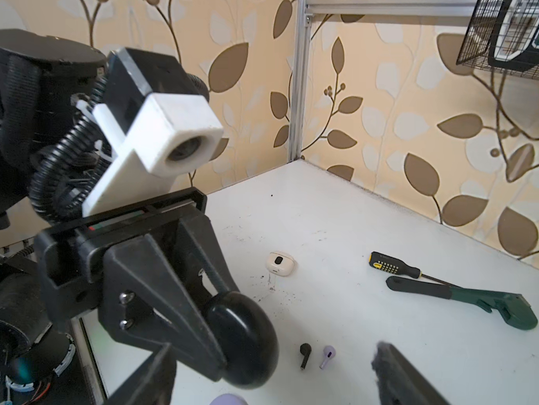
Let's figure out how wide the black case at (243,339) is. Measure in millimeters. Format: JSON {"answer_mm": 28}
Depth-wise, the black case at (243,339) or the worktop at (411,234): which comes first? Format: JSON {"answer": "black case"}
